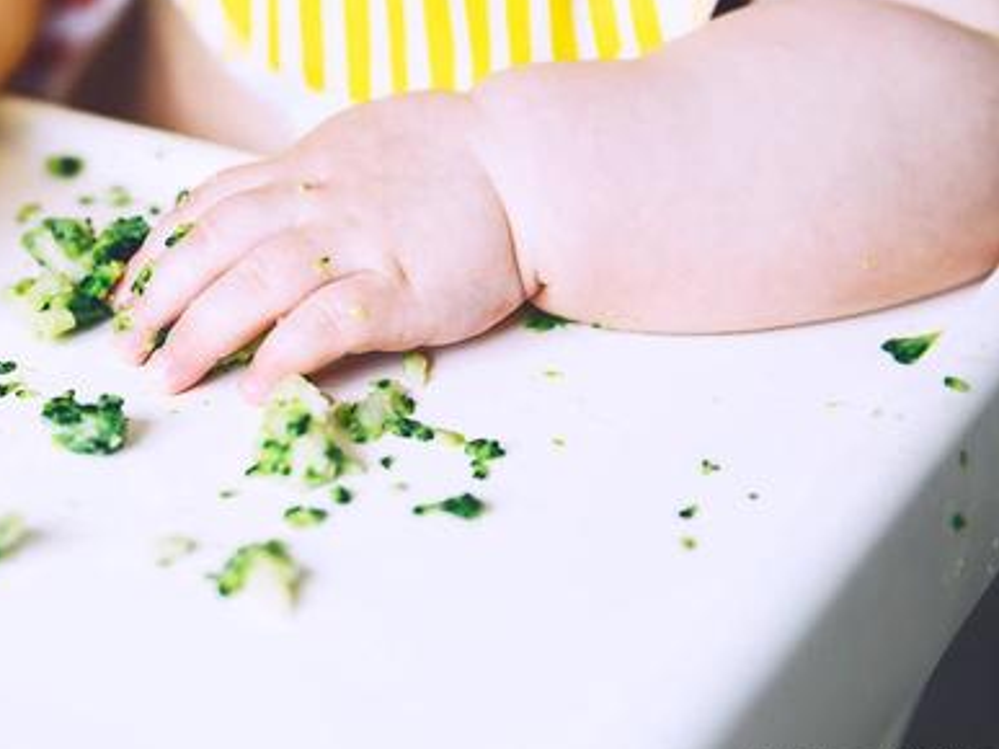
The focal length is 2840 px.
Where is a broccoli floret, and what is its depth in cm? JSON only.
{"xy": [73, 272], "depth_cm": 71.7}
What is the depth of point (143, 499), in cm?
63.7
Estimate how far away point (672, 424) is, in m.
0.656
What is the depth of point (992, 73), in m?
0.713
